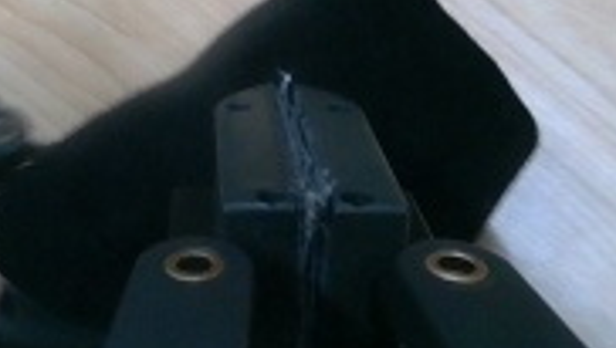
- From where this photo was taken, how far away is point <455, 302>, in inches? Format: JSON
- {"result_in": 2.7}
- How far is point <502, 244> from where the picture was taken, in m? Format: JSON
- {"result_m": 0.189}
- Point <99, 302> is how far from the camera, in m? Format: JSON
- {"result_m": 0.101}
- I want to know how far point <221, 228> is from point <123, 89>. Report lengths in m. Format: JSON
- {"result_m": 0.158}
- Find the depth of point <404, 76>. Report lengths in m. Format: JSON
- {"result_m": 0.118}
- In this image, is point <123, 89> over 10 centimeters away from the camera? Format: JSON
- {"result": true}
